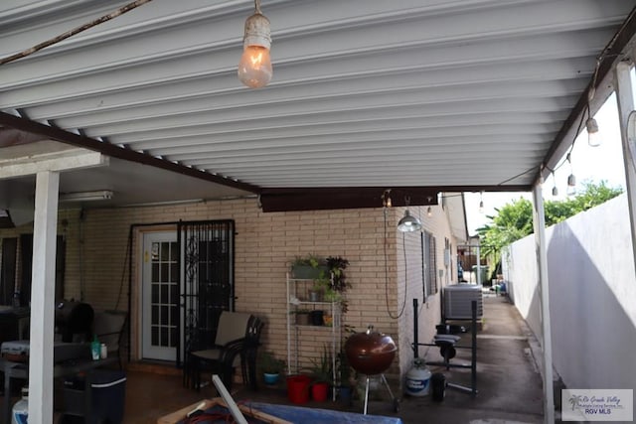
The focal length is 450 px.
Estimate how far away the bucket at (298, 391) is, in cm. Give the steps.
Edge pixels: (298, 374), (298, 404)
True span ~ 36.2 cm
Span in the image = 404 - 374 = 30 px
Depth = focal length * true span / span in the image = 450 * 36.2 / 30 = 543.0 cm
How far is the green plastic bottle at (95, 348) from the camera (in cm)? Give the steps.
Edge pixels: (95, 336), (95, 360)
True span ~ 27.5 cm
Span in the image = 360 - 336 = 24 px
Depth = focal length * true span / span in the image = 450 * 27.5 / 24 = 515.6 cm
